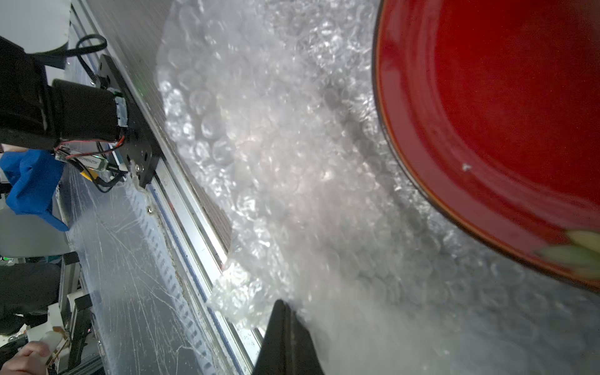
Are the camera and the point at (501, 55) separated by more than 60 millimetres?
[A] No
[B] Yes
B
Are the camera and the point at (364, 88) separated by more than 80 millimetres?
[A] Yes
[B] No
A
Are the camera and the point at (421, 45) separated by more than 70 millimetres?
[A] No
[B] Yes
B
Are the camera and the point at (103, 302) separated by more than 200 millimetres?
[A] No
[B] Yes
B
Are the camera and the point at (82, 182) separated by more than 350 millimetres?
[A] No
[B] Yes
B
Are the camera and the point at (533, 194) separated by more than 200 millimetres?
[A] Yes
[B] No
B
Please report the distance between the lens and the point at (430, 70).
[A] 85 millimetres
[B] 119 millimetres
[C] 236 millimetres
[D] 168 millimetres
A
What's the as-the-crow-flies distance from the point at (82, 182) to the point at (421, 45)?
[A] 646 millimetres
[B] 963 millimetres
A
